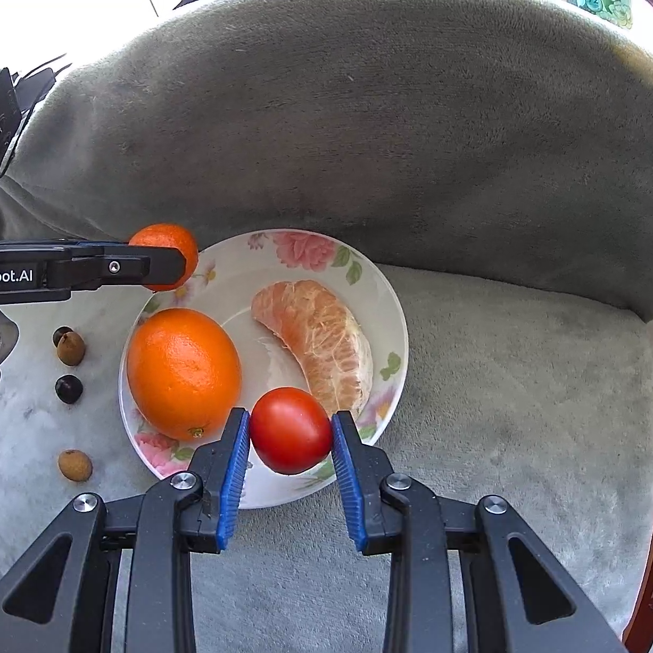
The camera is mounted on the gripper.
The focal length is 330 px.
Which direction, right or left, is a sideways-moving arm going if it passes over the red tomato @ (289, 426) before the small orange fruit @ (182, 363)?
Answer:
left
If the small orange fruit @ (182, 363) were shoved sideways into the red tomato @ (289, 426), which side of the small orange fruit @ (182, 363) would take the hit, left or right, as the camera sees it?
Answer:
right
